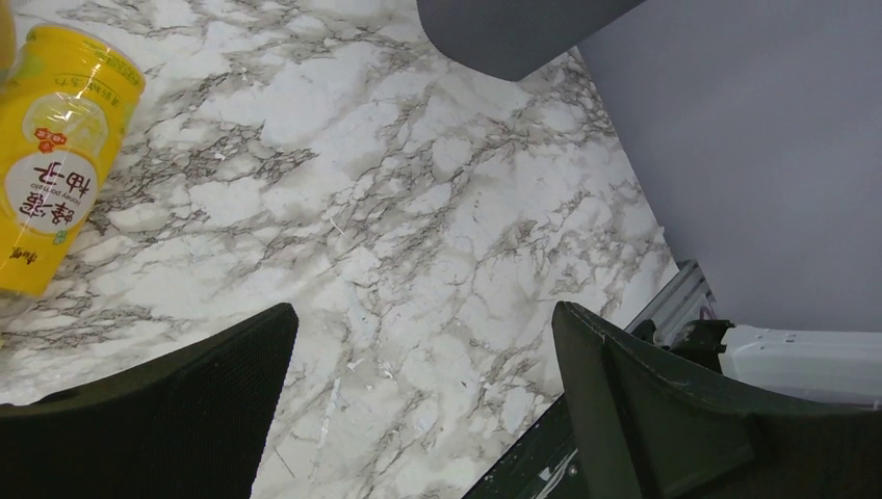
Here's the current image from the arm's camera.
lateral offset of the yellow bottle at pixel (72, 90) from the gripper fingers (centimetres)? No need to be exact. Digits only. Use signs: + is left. 23
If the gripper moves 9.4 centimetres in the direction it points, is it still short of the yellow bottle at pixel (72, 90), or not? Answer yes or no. yes
